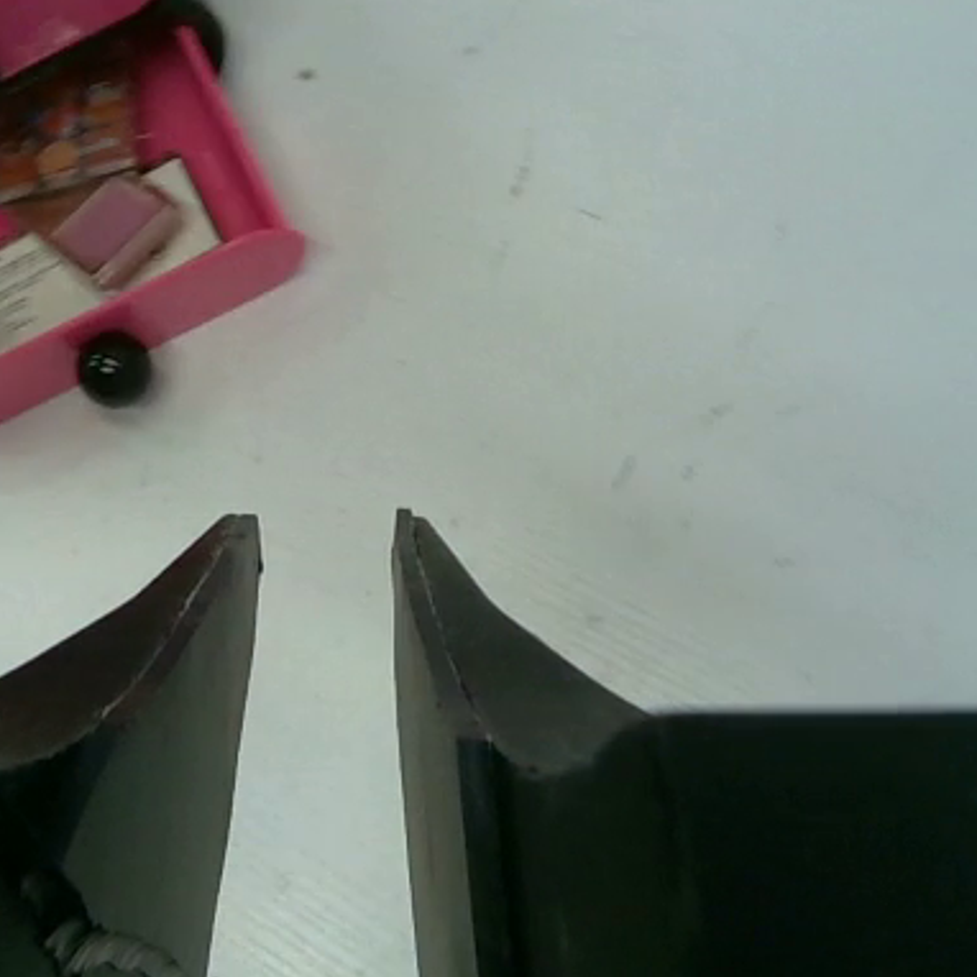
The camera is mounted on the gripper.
With the gripper as reference, the tan-and-silver case located at (3, 300) sits to the left.
The pink palette located at (124, 228) lies to the gripper's left.
Along the gripper's pointing direction, the pink palette located at (124, 228) lies ahead of the fingertips by 23 cm.
From the lens, the tan-and-silver case located at (3, 300) is about 41 cm away.
